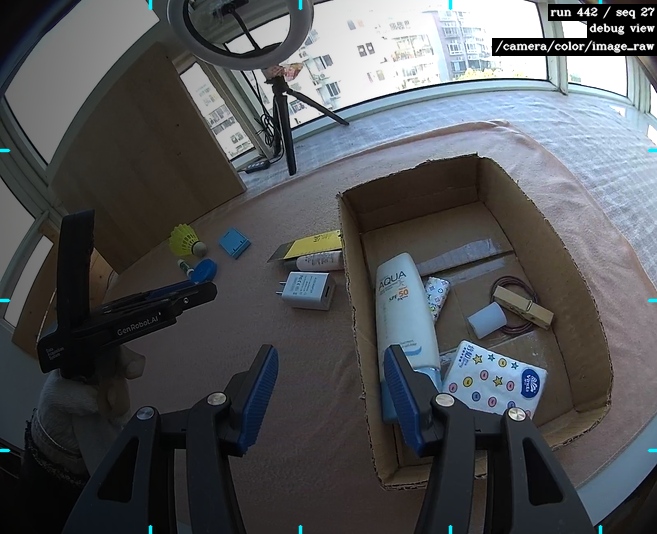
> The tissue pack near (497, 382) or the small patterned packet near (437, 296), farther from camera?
The small patterned packet
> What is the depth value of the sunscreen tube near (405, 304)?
181 mm
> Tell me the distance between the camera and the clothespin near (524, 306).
163 mm
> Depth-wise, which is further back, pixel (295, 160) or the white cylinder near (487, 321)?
Pixel (295, 160)
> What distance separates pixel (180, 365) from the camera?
297 mm
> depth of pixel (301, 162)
460 mm
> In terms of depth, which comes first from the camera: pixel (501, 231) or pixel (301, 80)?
Pixel (501, 231)
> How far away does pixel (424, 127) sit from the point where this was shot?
384 mm
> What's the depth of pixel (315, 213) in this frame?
346 mm
